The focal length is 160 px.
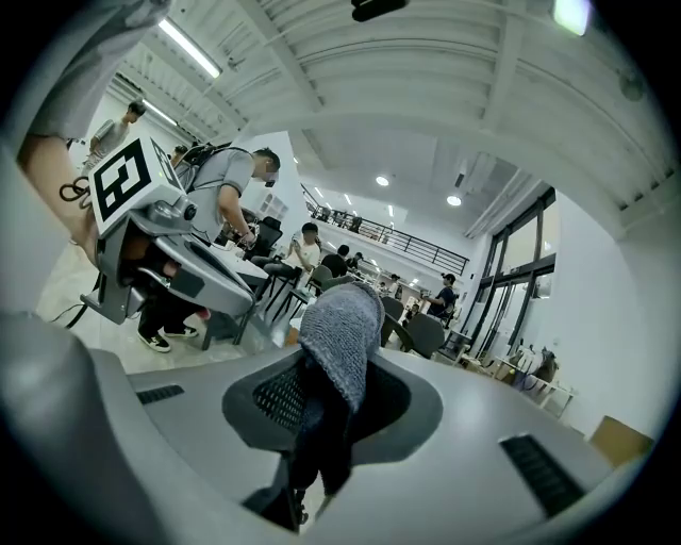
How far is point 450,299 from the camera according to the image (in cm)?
245.9

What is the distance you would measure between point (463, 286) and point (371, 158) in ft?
18.213

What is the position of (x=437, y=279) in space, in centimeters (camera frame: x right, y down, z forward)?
(396.3, 51.7, 577.3)

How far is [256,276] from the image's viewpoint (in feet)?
4.193

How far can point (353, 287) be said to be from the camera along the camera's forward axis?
11.8 cm

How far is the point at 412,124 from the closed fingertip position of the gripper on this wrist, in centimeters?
194.0

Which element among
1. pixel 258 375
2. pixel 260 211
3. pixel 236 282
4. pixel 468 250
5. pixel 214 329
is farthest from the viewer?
pixel 468 250

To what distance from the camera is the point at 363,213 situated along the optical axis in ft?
22.287

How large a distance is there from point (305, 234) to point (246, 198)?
235.7cm

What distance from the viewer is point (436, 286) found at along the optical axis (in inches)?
227.18

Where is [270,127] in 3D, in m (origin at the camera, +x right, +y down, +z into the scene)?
(-1.101, -2.276, 2.011)

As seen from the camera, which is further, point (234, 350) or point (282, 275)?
point (282, 275)

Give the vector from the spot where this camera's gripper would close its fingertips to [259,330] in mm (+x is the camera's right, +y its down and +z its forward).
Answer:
(-922, 700, 1593)

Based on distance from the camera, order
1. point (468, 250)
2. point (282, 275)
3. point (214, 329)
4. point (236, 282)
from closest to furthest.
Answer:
point (236, 282) → point (214, 329) → point (282, 275) → point (468, 250)

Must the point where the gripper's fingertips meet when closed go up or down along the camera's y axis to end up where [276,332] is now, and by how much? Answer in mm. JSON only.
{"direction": "down", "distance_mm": 750}

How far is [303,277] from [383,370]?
2.121 m

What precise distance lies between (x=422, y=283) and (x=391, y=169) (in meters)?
4.438

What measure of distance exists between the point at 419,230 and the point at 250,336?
6.697m

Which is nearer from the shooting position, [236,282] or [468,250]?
[236,282]

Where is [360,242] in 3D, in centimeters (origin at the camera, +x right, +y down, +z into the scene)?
(93.6, -104.0, 675.4)

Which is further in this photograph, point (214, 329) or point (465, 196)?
point (465, 196)

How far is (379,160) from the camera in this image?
183.46 inches

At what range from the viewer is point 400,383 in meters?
0.062

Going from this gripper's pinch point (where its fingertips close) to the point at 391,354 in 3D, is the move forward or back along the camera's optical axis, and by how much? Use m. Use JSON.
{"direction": "back", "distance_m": 0.021}

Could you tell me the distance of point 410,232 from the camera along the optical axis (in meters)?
6.257

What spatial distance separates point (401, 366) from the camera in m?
0.071

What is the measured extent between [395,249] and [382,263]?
78.2cm
